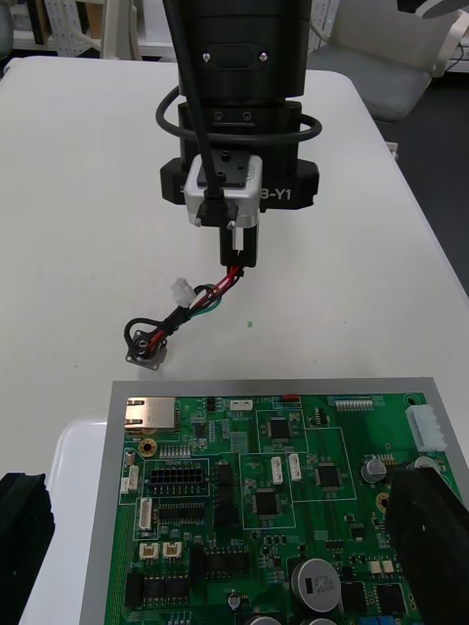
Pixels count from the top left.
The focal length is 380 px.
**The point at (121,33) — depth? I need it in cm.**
About 95.1 centimetres from the camera.

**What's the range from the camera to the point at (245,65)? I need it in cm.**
It's 23.3 centimetres away.

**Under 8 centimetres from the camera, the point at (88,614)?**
no

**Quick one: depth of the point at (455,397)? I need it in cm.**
Around 39.7 centimetres.

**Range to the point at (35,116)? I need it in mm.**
651 millimetres, roughly.

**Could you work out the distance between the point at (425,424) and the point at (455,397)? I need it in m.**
It's about 0.234 metres.

